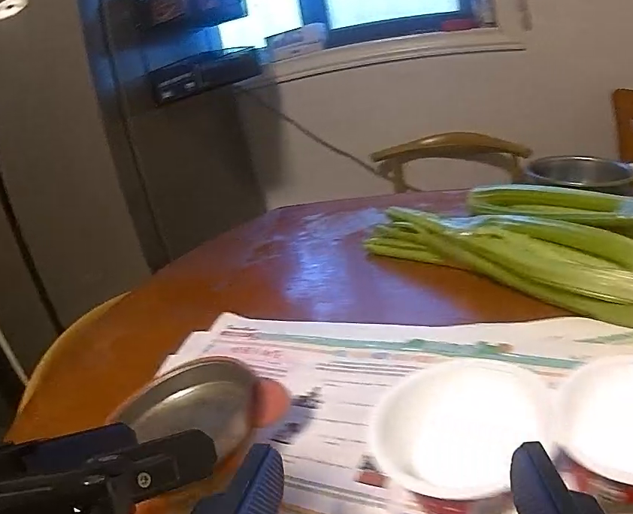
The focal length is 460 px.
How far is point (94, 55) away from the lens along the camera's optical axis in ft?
2.86

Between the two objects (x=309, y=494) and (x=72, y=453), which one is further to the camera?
(x=309, y=494)

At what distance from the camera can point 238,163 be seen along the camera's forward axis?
1.49 metres

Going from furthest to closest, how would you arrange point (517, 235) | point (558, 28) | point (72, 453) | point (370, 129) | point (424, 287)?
1. point (370, 129)
2. point (558, 28)
3. point (424, 287)
4. point (517, 235)
5. point (72, 453)

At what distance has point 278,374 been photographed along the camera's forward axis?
40.0cm

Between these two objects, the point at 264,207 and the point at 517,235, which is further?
the point at 264,207

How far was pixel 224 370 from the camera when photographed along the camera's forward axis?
36.2cm

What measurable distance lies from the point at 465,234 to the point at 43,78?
1018 millimetres

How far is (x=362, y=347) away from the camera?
40.4 centimetres

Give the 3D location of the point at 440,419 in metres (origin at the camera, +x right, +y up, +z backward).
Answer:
(0.076, -0.101, -0.266)

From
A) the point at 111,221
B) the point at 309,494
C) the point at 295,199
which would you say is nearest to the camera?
the point at 309,494

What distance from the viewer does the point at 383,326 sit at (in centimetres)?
42.8

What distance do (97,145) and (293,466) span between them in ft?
2.94

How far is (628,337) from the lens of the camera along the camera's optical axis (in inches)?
12.53

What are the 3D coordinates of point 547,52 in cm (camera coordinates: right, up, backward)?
(65.5, 65.2, -117.5)

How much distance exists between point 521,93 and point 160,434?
1.34 meters

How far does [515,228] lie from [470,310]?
105mm

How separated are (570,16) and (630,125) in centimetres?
40.4

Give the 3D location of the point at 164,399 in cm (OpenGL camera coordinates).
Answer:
(-13.6, -11.7, -37.2)

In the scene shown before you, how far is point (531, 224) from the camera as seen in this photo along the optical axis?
1.422ft

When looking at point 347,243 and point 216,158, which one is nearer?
point 347,243

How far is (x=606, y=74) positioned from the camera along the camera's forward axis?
1.14 metres

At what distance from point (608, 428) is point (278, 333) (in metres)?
0.33
